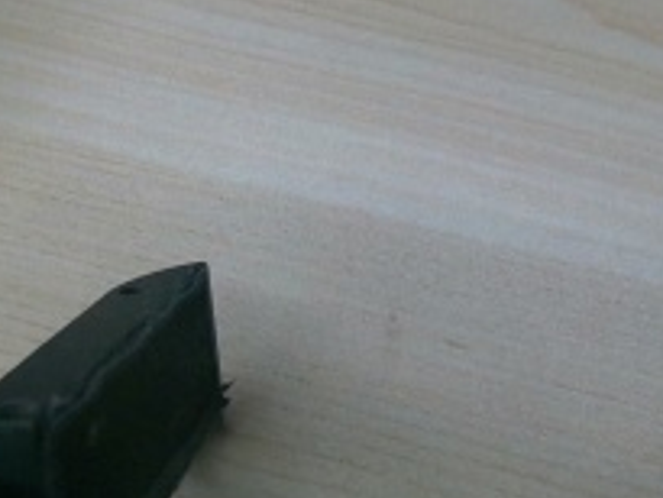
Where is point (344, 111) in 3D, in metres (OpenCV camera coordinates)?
(0.003, -0.025, 0.128)

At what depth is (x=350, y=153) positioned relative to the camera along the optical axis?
123 mm

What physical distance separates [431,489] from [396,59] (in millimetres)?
78

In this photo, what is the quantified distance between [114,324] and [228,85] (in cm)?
7.3

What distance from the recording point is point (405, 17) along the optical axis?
0.449ft

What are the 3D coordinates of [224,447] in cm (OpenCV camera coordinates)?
(-1.4, 2.8, 10.2)

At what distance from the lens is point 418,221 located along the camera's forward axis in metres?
0.115

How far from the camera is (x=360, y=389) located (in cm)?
10.3

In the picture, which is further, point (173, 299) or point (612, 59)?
point (612, 59)

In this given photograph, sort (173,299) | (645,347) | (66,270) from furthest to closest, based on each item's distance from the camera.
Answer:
(66,270) > (645,347) > (173,299)

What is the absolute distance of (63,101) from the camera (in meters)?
0.139

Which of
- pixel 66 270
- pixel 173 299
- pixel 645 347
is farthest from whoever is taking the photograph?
pixel 66 270

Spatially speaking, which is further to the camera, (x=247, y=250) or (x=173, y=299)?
(x=247, y=250)

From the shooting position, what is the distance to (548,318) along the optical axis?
103mm

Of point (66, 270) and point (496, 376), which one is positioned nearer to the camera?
point (496, 376)

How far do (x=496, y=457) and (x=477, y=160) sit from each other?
0.165 feet

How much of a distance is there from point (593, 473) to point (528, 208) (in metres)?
0.043

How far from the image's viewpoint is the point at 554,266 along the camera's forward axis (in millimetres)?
107

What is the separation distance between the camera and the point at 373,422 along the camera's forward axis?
10.0 cm

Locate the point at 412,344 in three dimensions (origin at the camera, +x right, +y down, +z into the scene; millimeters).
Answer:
(12, 14, 105)

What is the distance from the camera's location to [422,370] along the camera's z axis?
0.103 meters

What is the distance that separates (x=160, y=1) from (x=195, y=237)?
0.186ft

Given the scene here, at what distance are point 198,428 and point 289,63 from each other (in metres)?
0.076
